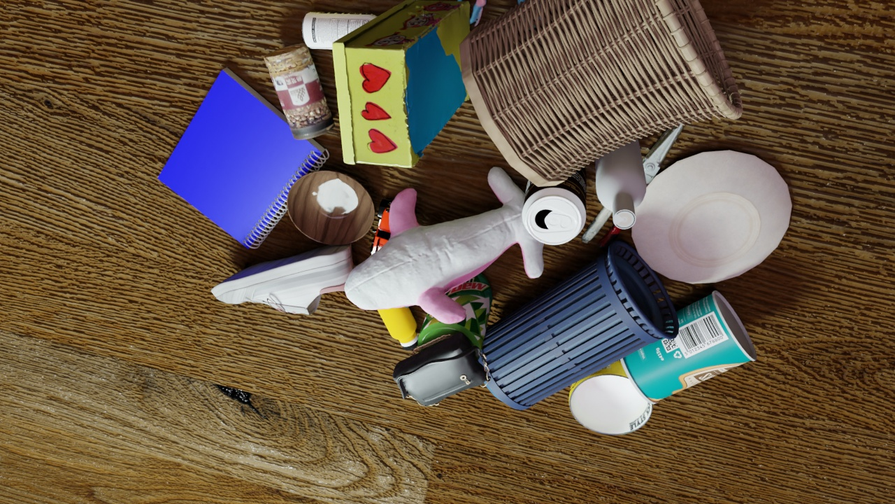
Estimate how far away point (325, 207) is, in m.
0.865
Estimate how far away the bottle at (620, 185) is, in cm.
70.3
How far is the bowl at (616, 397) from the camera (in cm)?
94.2
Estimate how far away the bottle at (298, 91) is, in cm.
79.7
